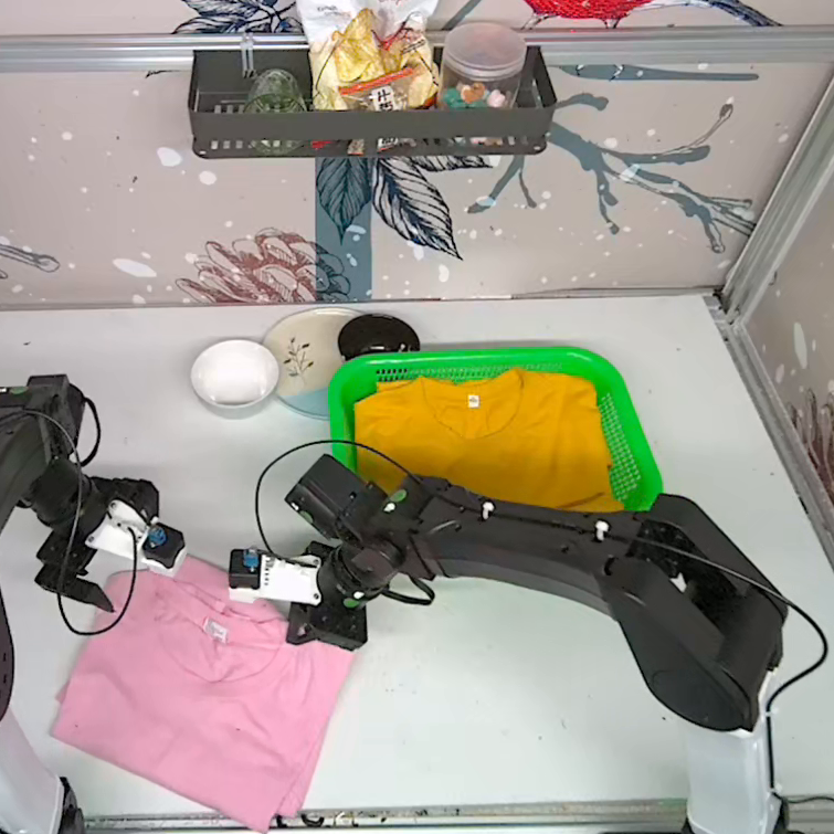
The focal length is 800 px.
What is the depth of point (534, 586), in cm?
59.1
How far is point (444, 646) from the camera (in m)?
0.897
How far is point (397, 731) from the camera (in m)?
0.840
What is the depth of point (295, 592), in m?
0.783
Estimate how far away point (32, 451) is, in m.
0.647
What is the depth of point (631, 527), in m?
0.540
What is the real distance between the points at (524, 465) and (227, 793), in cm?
50.6
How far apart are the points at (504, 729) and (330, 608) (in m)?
0.236
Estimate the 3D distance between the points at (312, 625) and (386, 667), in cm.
16.4
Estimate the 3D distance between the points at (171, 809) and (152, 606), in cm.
20.6
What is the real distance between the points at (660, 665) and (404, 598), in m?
0.335
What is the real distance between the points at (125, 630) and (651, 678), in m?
0.570
